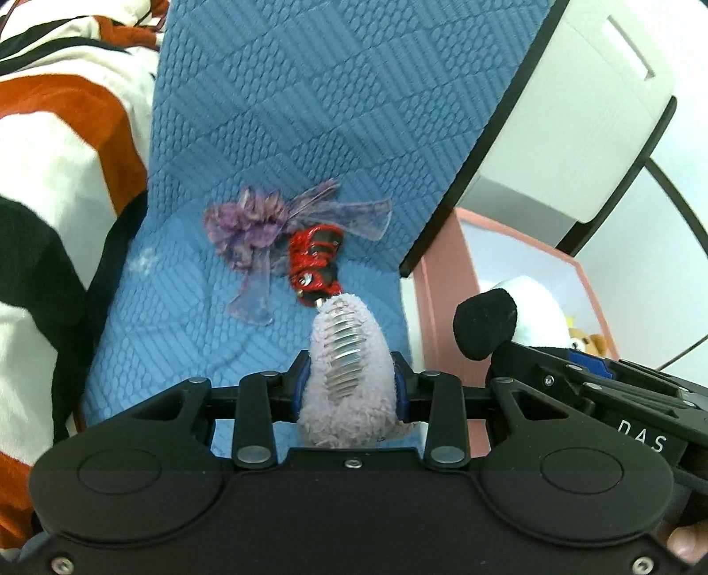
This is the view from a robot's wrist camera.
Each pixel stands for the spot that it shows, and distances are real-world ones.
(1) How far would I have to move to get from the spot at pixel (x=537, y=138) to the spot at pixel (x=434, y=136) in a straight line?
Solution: about 5.8 inches
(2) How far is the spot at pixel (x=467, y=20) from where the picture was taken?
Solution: about 8.9 inches
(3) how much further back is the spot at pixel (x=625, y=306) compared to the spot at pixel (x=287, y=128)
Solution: about 6.2 inches
